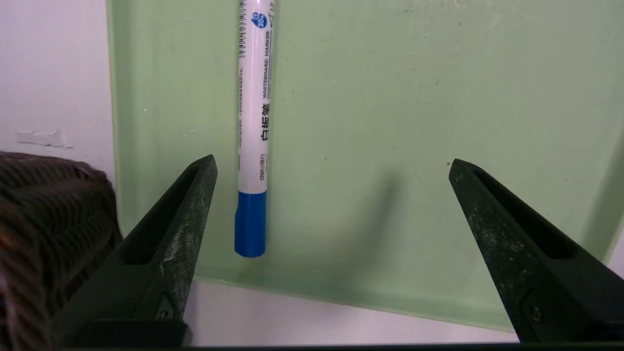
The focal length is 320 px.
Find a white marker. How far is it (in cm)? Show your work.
Position in the image: (253, 97)
Edges: (238, 128), (269, 129)
Apparent span = sqrt((269 - 238)^2 + (129 - 128)^2) = 31 px
Real span ≈ 1.5 cm
Distance from the camera = focal length * real span / apparent span = 320 * 1.5 / 31 = 15.5 cm
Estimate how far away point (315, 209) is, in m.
0.18
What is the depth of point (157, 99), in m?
0.17
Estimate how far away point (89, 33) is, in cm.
17.0
